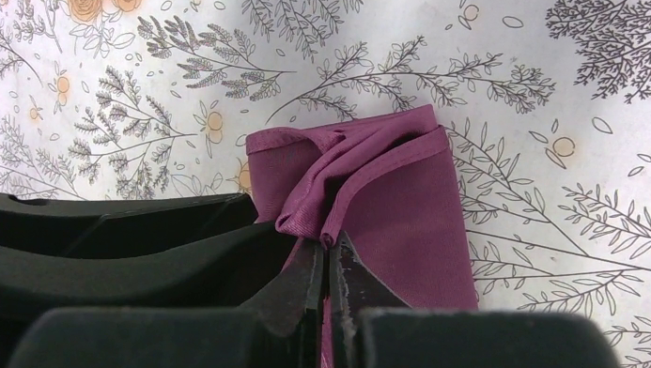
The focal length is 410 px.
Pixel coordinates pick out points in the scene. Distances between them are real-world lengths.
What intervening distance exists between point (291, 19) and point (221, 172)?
9.0 cm

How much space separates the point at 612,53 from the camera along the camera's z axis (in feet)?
0.47

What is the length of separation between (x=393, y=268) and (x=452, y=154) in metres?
0.05

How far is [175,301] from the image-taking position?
0.09 metres

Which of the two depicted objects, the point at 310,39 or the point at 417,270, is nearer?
the point at 417,270

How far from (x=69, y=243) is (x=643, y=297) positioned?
7.50 inches

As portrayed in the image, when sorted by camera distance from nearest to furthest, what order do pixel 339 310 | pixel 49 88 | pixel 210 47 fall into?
1. pixel 339 310
2. pixel 210 47
3. pixel 49 88

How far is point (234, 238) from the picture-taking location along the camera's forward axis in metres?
0.12

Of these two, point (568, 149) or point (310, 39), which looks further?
point (310, 39)

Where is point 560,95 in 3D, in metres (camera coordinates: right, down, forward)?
(0.089, -0.033, 0.152)

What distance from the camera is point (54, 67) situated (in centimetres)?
28.6

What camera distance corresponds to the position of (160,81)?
0.24 metres

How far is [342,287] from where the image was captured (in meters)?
0.09

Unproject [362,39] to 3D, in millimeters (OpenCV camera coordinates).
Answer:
(17, -65, 184)

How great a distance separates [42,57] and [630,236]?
36.3 centimetres

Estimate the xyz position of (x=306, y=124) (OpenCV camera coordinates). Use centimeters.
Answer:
(-0.9, -2.9, 20.1)

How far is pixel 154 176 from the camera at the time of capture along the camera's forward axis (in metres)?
0.25

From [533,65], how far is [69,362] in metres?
0.17

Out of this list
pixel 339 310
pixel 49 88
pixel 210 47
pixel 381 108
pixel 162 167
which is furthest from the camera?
pixel 49 88

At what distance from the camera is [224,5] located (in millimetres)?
216

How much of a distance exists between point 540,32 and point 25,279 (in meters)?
0.17

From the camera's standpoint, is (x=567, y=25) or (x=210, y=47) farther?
(x=210, y=47)

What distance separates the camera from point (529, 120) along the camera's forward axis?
0.16 metres
